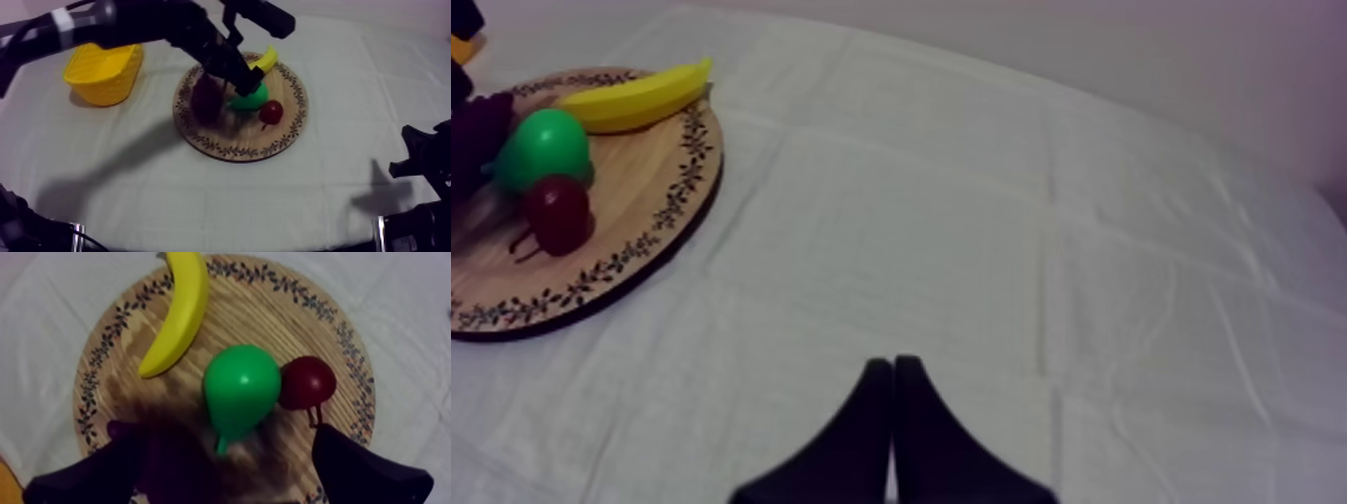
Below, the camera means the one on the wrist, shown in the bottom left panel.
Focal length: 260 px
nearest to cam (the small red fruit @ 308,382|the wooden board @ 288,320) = The small red fruit.
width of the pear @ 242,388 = 6.2 centimeters.
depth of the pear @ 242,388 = 20.3 centimeters.
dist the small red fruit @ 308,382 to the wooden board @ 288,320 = 8.5 centimeters.
